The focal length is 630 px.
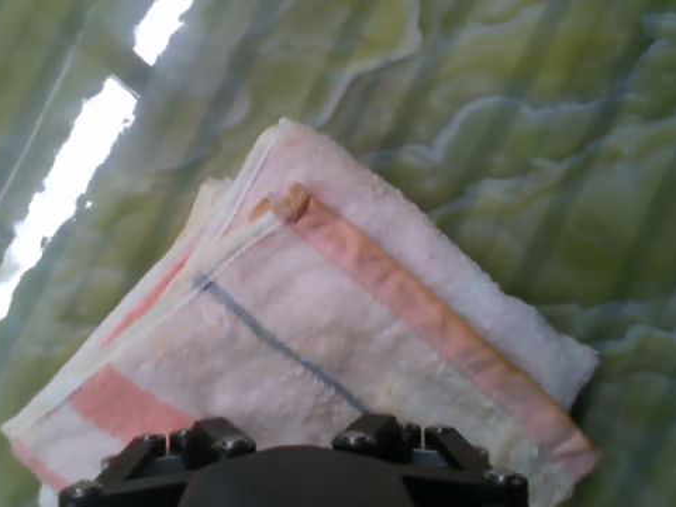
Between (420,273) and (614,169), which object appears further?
(614,169)

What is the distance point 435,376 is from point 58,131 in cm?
20.4

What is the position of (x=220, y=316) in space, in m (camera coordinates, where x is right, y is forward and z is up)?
(-0.045, 0.243, -0.024)

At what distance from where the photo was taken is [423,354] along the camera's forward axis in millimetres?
246

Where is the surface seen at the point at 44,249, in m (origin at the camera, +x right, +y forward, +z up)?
(-0.137, 0.291, 0.002)

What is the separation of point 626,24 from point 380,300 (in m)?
0.18

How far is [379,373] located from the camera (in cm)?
24.7

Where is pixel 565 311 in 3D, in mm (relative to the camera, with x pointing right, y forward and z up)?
(102, 292, -26)

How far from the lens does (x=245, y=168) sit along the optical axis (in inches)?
9.87

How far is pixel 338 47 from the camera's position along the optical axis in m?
0.30

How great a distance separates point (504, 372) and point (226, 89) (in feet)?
0.57

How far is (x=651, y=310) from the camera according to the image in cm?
29.3

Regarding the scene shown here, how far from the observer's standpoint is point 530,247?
0.29 m

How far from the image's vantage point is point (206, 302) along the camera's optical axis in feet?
0.80

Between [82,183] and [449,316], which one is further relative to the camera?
[82,183]

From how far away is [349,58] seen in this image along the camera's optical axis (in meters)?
0.30

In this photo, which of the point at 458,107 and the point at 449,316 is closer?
the point at 449,316

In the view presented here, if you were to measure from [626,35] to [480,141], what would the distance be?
0.08 meters

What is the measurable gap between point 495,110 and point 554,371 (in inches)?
4.72

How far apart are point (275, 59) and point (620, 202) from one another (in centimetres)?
17.0

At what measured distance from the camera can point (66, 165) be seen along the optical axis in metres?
0.29
